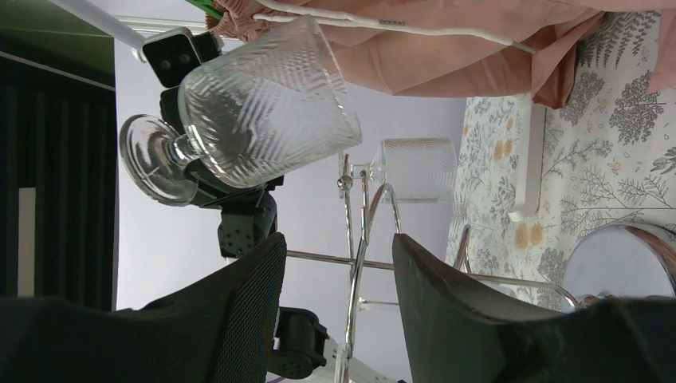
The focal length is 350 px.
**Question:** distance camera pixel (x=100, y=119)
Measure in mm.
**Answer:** 2297 millimetres

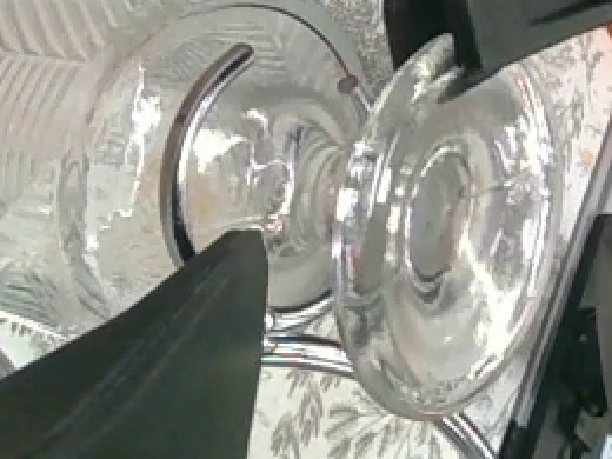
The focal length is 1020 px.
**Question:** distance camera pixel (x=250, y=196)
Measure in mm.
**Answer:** 161 millimetres

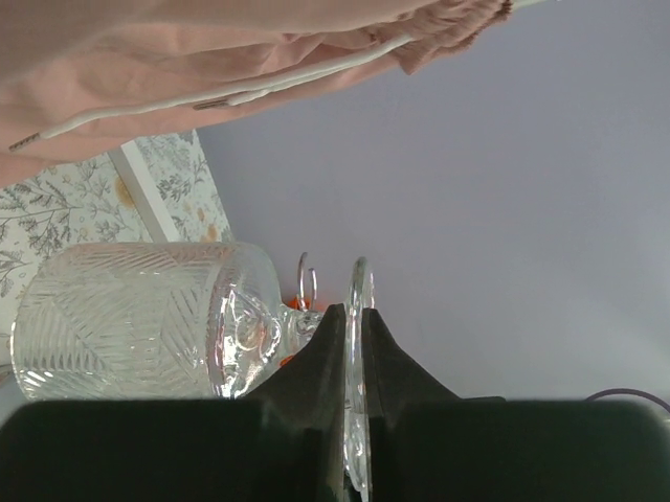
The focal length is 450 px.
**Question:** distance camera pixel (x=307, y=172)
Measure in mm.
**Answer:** 845 millimetres

